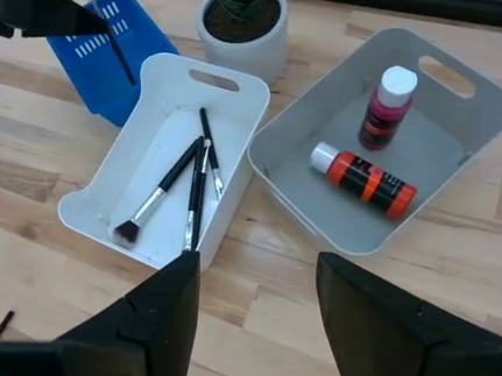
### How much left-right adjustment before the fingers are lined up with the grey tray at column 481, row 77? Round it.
right by 8 inches

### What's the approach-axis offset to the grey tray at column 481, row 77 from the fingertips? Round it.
9 inches

